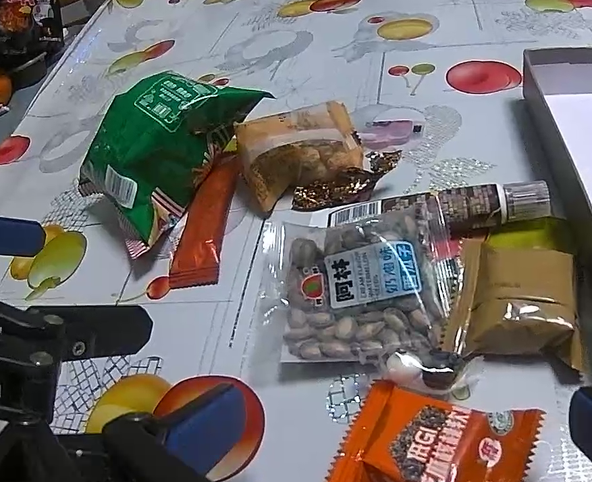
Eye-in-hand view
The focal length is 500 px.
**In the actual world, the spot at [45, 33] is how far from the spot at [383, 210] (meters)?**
0.693

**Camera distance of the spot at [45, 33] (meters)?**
0.681

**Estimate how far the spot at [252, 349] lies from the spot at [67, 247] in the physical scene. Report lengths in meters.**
0.194

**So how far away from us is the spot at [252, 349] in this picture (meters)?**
0.244

